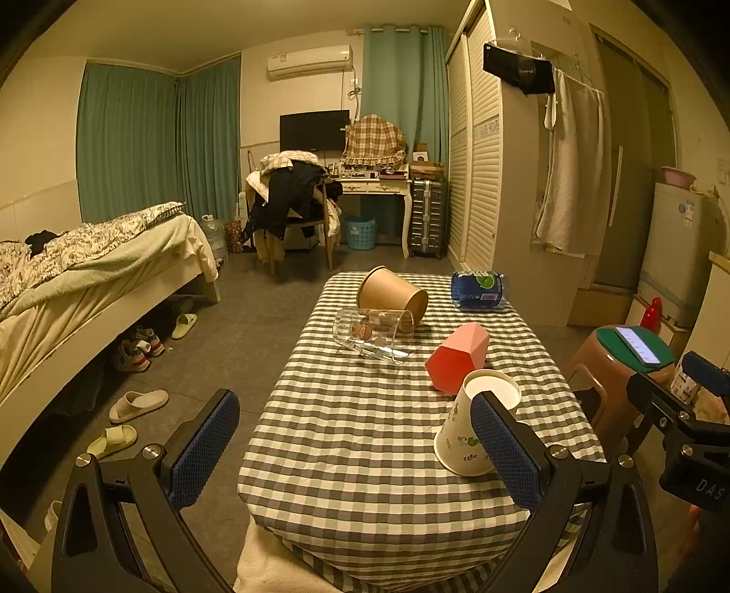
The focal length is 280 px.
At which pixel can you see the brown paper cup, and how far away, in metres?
(393,294), 0.419 metres
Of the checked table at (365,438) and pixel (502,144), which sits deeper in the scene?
pixel (502,144)
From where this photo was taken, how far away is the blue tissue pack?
0.487 metres
